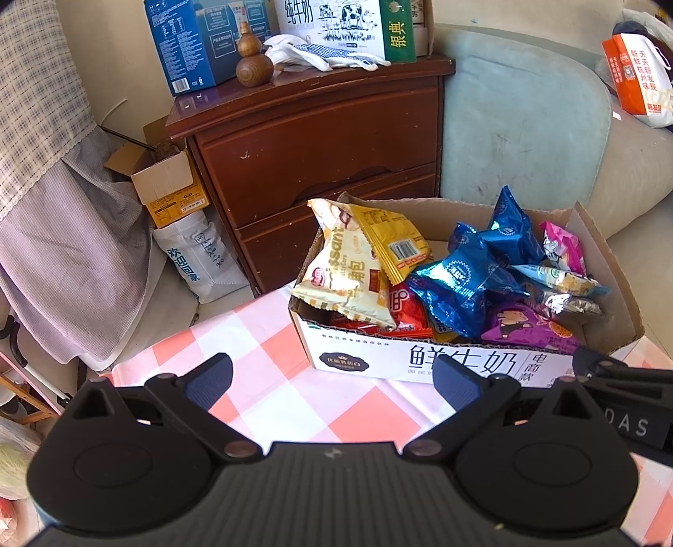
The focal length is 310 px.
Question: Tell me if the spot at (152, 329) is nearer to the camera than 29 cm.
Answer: No.

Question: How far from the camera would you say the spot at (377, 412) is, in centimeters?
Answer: 24.6

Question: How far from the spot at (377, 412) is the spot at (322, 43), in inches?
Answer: 24.8

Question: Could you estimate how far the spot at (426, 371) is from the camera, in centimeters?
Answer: 23.6

